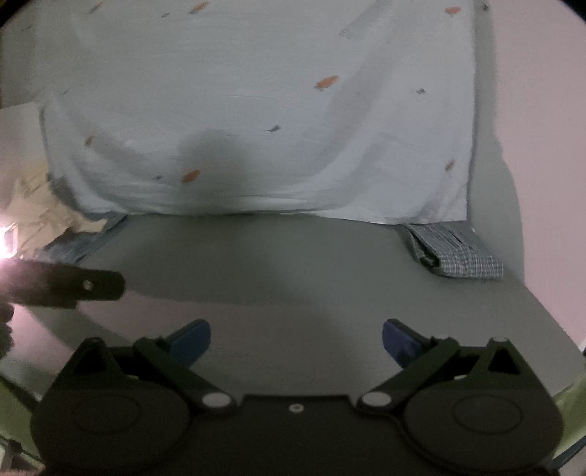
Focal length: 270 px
line length the surface at (128,106) to the surface at (313,30):
62.3 centimeters
the surface at (128,106) range from camera:
66.1 centimeters
the surface at (313,30) camera range:
58.8 centimeters
line length the surface at (238,258) to the surface at (473,147):
86.7 centimeters
sensor-to-surface at (187,227) distance:
70.9 centimeters
range the surface at (187,227) to the surface at (342,131):
52.8 centimeters
the surface at (342,131) z distance from camera:
74.5 centimeters
